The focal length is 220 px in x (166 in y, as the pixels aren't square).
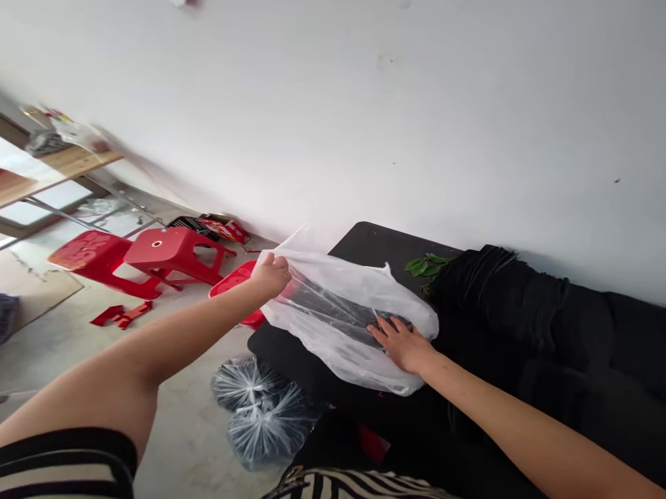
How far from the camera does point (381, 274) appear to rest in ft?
1.499

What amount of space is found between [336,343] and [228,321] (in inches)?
8.76

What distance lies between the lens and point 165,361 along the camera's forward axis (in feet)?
0.732

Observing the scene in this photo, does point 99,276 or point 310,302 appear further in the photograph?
point 99,276

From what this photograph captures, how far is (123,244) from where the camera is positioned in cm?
118.1

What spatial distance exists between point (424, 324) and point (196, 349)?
415mm

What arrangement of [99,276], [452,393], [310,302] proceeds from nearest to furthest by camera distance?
1. [452,393]
2. [310,302]
3. [99,276]

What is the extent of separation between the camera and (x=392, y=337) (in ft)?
1.547

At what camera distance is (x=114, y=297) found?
1.479 metres

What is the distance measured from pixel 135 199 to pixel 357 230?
2467 mm

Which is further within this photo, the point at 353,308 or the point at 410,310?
the point at 353,308

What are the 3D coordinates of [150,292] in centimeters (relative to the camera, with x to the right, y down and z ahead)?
(-125.2, 39.0, 146.3)

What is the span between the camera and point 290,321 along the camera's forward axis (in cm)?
42.2

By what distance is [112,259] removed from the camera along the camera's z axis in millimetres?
1228

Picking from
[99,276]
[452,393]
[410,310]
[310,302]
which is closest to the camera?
[452,393]

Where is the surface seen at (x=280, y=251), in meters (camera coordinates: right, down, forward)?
(-0.124, 0.006, 0.508)

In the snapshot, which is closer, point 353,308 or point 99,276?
point 353,308

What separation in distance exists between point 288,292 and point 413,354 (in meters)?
0.317

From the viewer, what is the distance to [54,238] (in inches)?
80.46

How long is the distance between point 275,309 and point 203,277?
944 mm

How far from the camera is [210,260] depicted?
4.835 feet

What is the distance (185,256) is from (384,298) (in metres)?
1.144

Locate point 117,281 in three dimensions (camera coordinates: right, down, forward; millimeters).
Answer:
(-1502, 299, 1472)
